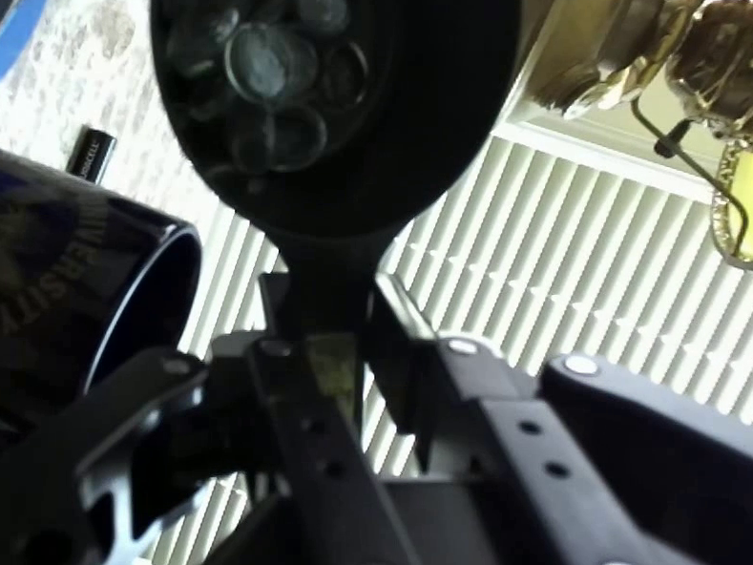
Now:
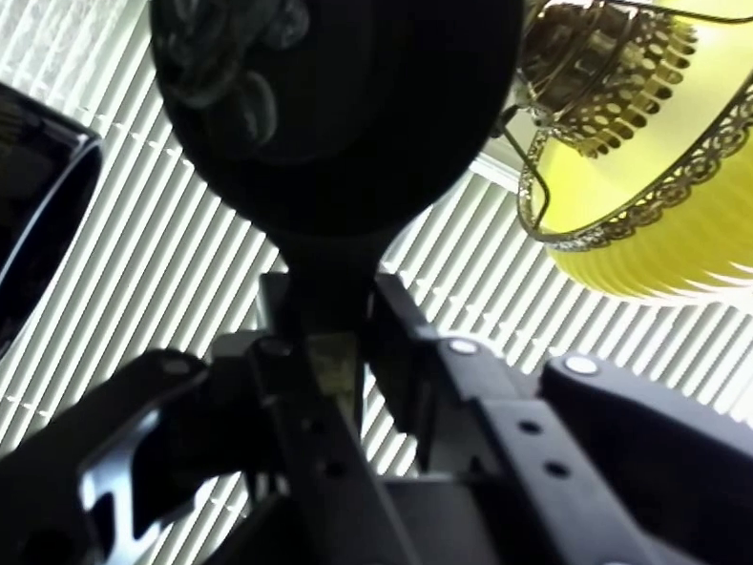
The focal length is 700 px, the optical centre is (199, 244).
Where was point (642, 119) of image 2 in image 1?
out of view
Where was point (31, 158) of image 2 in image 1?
[115, 256]
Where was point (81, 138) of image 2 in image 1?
[168, 229]
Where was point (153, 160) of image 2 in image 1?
hidden
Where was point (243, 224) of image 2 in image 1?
[406, 277]
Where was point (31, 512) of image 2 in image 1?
on the gripper
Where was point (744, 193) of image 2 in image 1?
out of view
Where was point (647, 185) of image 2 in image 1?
out of view
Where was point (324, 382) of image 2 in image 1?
on the gripper
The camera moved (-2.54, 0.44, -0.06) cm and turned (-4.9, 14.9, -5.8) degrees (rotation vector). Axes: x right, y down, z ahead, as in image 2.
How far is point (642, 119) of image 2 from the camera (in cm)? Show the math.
In image 1: out of view, so can't triangulate
Depth ≈ 33.4 cm
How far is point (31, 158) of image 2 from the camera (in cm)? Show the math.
In image 1: (115, 256)
Lens distortion: small
With the camera's turn undone = (115, 256) rotated by (4.9, -14.9, 5.8) degrees = (-78, 176)
Disparity in x = -78 − 31 = -109 px
Pixels from centre = -78 − 199 = -277 px
Depth = (focal length × move right − pixels from centre × move ahead) / disparity = (700 × (-2.54) − (-277) × (-0.06)) / (-109) = (-1778 − 16.62) / (-109) = -1794.62 / (-109) = 16.5 cm
